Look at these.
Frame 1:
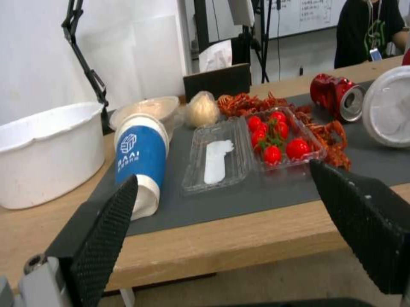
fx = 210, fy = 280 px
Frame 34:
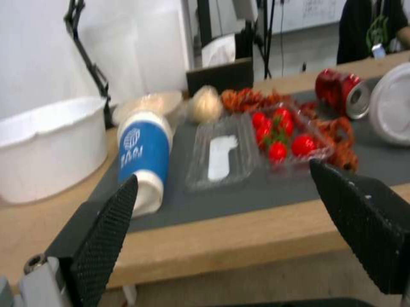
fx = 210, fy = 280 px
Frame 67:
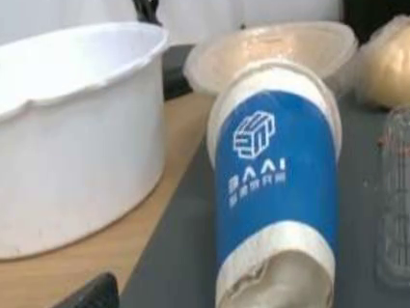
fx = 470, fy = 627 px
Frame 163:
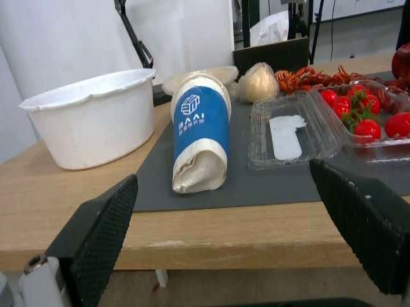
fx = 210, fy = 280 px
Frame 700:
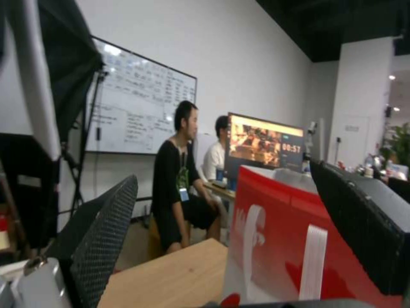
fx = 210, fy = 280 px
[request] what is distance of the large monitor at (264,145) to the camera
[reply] Somewhere near 153.7 centimeters.
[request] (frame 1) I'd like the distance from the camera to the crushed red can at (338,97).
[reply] The camera is 40.2 centimeters from the crushed red can at (338,97).
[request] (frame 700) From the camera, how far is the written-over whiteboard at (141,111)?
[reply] I'd say 249.6 centimeters.
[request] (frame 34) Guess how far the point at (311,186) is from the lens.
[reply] 26.6 centimeters, roughly.
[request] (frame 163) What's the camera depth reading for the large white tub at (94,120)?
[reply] The depth is 31.8 centimeters.
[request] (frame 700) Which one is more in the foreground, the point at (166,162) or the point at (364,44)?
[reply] The point at (166,162), by the look of it.
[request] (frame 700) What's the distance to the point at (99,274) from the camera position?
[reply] Maybe 8.1 centimeters.
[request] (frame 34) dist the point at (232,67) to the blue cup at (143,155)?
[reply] I get 50.1 centimeters.
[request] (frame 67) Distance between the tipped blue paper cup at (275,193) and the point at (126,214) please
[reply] roughly 19.0 centimeters
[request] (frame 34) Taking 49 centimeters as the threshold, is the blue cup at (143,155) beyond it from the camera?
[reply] no
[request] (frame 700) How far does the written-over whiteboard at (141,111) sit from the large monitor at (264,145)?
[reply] Close to 158.2 centimeters.
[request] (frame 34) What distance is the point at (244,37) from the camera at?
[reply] Depth: 217.6 centimeters.
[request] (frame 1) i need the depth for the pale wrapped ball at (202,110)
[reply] It's about 50.6 centimeters away.
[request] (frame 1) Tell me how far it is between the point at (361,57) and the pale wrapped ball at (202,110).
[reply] Straight line: 187.9 centimeters.
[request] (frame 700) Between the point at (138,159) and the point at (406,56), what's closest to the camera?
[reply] That would be the point at (138,159).
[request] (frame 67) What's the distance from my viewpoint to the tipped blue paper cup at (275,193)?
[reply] Roughly 24.6 centimeters.
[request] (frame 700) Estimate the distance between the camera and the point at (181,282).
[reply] Somewhere near 59.3 centimeters.
